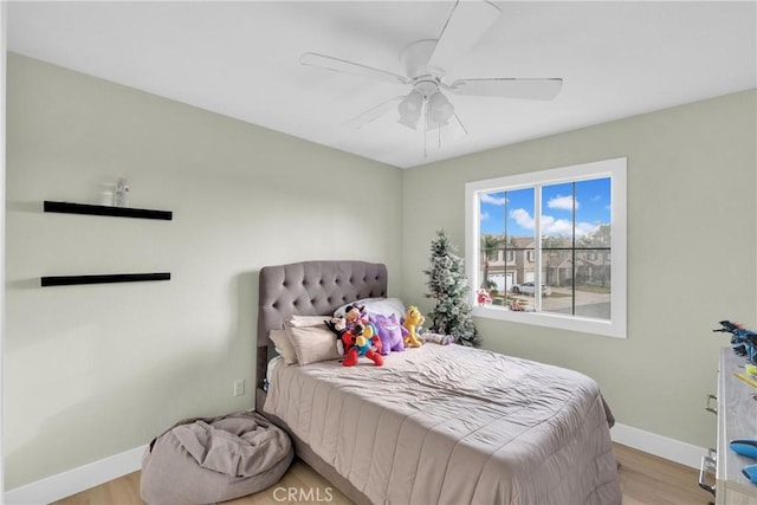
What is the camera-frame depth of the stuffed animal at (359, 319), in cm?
289.1
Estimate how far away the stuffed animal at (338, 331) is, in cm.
284.8
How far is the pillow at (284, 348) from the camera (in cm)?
276.0
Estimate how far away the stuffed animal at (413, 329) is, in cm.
324.9
